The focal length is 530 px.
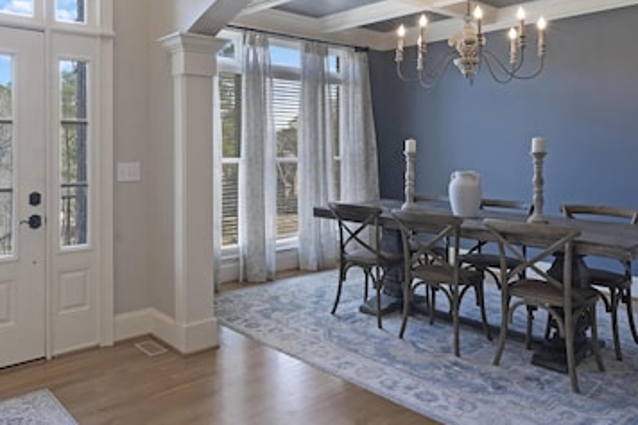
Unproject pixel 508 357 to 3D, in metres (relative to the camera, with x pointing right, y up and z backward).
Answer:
(1.14, -0.88, -3.70)

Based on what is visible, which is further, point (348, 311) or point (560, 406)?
point (348, 311)

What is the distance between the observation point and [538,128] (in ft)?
18.1

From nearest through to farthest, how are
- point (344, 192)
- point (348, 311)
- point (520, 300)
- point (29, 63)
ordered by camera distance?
point (29, 63) < point (520, 300) < point (348, 311) < point (344, 192)

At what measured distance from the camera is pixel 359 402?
2989mm

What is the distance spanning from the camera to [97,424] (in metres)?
2.57

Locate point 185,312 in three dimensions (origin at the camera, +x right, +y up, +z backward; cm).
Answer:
(-90, -66, -351)

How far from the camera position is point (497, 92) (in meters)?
5.75

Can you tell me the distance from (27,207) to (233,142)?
256 centimetres

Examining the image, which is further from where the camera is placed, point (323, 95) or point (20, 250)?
point (323, 95)

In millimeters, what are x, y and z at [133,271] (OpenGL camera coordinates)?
(-1316, -416, -3642)

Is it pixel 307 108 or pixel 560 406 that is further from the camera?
pixel 307 108

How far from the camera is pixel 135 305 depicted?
368 centimetres

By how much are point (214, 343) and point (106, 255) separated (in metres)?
0.94

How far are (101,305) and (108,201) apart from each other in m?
0.70

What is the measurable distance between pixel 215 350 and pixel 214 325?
169 millimetres

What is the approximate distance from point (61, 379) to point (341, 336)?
1.87 metres

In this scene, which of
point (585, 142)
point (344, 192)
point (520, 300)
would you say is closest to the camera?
point (520, 300)

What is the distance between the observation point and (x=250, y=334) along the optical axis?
3.90 m

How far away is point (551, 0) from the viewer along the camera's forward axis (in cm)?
522

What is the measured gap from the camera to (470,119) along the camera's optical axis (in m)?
5.97

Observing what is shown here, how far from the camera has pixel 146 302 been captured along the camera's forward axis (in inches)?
147

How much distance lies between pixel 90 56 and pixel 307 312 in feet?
8.50
